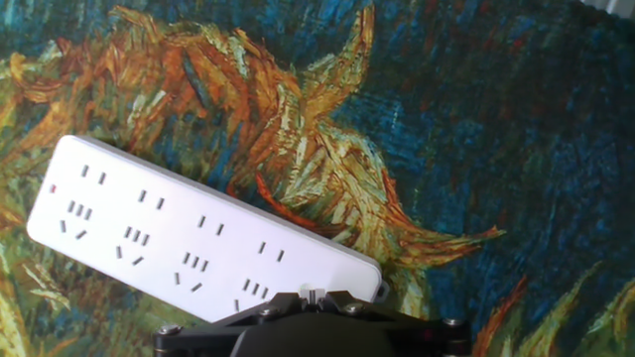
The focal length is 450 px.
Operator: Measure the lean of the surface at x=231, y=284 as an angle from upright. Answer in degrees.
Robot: about 87°
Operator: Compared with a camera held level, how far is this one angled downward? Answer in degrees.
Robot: about 84°
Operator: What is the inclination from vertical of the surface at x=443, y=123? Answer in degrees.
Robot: about 90°
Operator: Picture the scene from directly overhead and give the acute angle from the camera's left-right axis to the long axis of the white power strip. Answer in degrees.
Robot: about 22°
